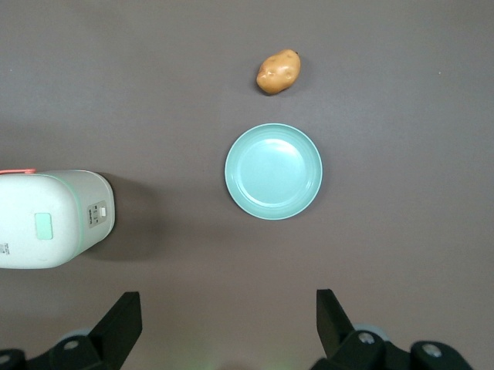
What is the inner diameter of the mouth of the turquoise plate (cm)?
18.5 centimeters
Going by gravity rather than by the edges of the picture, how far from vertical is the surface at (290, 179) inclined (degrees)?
89°
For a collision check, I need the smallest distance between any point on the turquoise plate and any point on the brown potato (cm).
5.9 centimeters
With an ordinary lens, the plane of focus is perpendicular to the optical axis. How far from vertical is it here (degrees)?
82°
